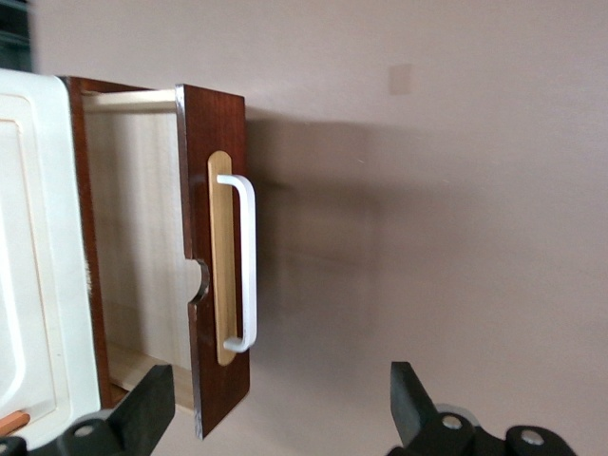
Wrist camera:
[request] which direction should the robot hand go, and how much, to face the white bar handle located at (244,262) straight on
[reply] Adjust 40 millimeters to the left and 1 millimeter up.
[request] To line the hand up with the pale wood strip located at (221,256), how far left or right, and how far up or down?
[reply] The move is 60 millimeters to the left and 6 millimeters up.
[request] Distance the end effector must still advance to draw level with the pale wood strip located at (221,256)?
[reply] Still 157 millimeters.
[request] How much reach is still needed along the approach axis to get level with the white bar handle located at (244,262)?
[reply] Estimated 157 millimeters.
